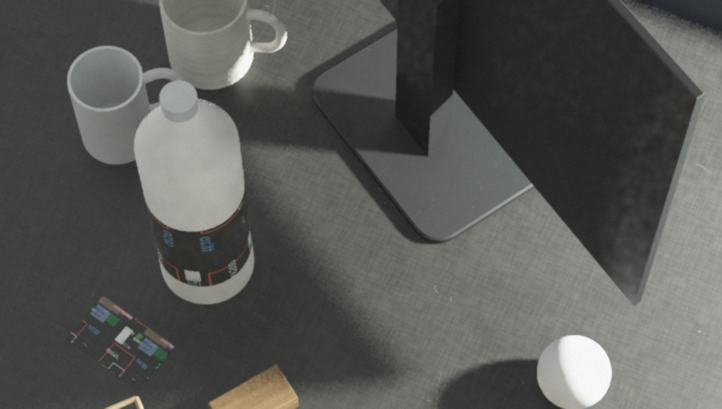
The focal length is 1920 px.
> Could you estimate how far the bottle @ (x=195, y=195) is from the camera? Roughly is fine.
~1.6 m
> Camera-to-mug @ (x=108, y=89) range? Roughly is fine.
~1.9 m
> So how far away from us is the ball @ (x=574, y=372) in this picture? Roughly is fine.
~1.7 m
